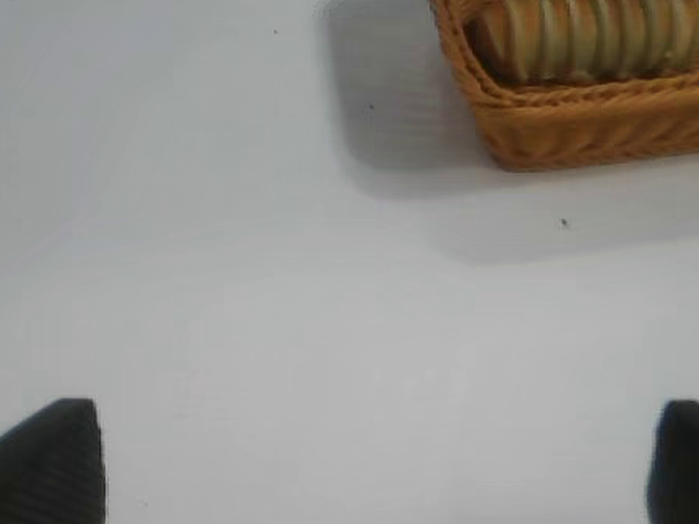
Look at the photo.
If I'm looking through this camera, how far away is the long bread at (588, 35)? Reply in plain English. The distance from the camera to the long bread at (588, 35) is 17.3 inches.
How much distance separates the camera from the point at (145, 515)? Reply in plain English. Looking through the camera, the point at (145, 515) is about 13.5 inches away.
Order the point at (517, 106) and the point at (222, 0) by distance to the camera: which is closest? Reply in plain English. The point at (517, 106) and the point at (222, 0) differ in depth, and the closer of them is the point at (517, 106).
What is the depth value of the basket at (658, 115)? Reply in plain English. In this image, the depth of the basket at (658, 115) is roughly 15.4 inches.
